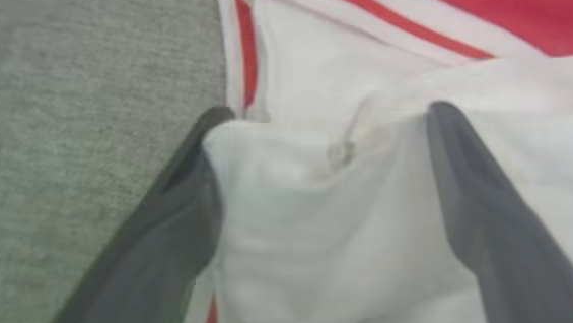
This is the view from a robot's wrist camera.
[request] Depth reading at the spot at 230,41 (meters)? Format: JSON
[reply] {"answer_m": 0.134}
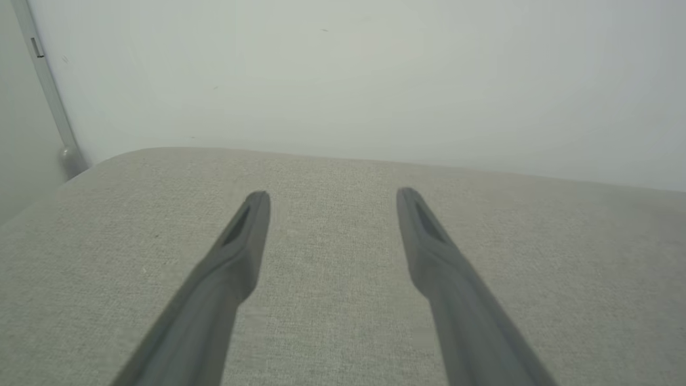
[request] Depth reading at the spot at 541,226 (meters)? Format: JSON
[reply] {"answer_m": 0.351}
